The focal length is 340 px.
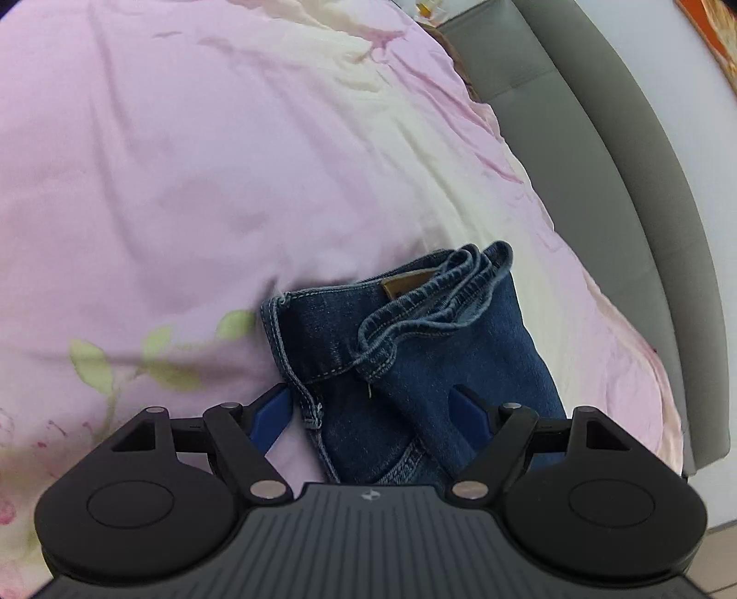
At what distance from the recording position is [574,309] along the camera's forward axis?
0.545 m

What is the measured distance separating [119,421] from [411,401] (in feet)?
0.386

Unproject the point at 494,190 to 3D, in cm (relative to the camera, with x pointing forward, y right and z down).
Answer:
(43.9, 17.2, -16.5)

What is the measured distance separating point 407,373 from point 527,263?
355mm

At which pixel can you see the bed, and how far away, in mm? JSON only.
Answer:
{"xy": [184, 161], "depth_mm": 132}

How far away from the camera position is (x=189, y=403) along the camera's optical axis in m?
0.107

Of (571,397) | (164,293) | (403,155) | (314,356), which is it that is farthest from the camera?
(571,397)

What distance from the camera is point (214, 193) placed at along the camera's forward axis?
0.462ft

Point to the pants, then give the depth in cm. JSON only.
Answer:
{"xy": [392, 360], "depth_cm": 14.8}

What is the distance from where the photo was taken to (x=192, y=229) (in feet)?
0.421

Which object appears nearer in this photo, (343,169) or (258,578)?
(258,578)

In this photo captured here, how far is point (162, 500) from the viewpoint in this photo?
2.03 inches

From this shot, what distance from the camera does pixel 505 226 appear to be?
41.2cm

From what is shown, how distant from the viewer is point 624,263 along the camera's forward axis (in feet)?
2.464

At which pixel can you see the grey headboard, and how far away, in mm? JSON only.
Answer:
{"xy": [575, 138], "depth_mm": 709}

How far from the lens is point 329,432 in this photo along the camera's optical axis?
0.436 feet

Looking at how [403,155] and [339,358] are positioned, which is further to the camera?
[403,155]

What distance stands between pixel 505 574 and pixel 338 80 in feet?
1.097

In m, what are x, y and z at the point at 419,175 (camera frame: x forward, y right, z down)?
(0.293, 0.043, -0.121)

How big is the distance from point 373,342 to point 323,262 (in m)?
0.055
